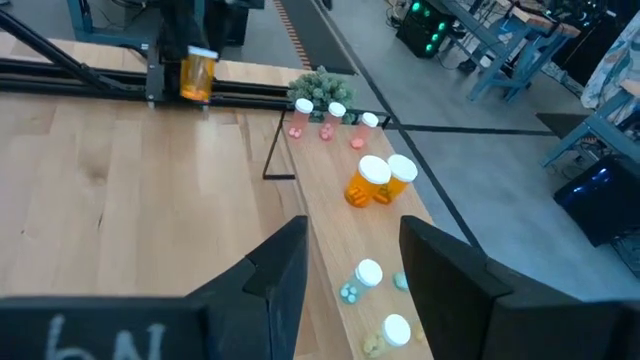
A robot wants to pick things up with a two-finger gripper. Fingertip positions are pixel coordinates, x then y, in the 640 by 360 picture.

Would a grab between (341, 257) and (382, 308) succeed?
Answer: Yes

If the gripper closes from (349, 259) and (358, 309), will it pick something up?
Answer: Yes

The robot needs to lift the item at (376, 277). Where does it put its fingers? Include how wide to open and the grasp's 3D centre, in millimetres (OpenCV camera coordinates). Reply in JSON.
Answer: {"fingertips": [[356, 256], [363, 313]], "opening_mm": 65, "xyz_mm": [43, 114, 349]}

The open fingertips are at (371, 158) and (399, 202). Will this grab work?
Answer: Yes

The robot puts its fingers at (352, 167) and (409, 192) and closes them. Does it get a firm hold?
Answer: Yes

